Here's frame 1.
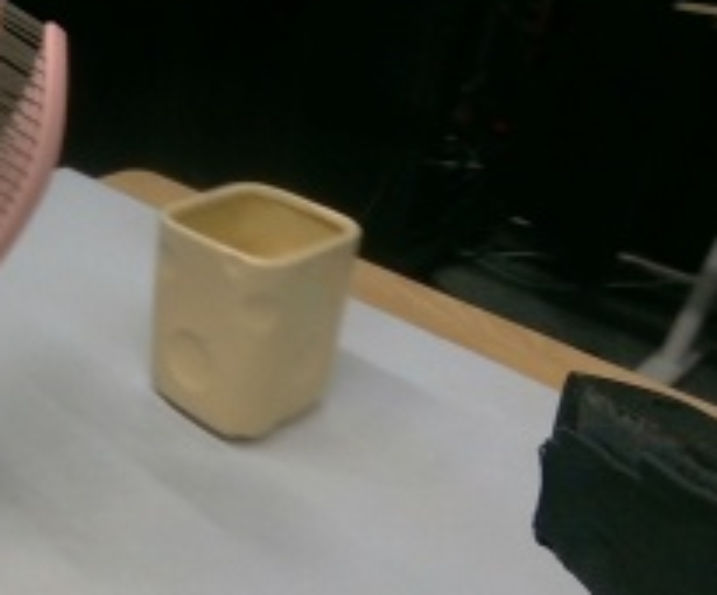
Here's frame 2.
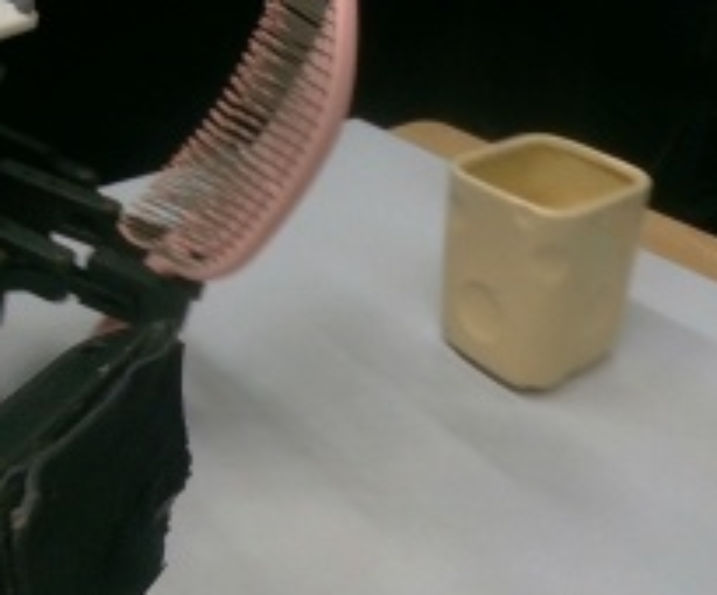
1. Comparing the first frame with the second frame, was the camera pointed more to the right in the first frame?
yes
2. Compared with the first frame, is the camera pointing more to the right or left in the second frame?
left
